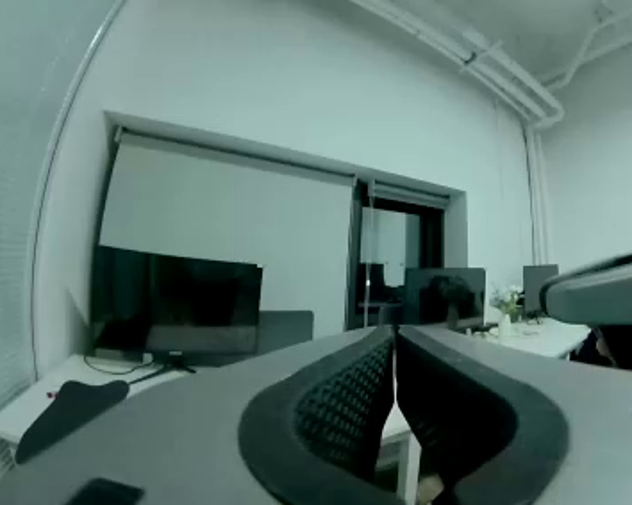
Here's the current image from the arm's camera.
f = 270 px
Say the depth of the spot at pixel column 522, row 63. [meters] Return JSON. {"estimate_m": 1.78}
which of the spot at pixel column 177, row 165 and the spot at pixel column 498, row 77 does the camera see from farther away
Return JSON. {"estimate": "spot at pixel column 498, row 77"}
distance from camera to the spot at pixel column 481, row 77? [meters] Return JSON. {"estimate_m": 1.72}
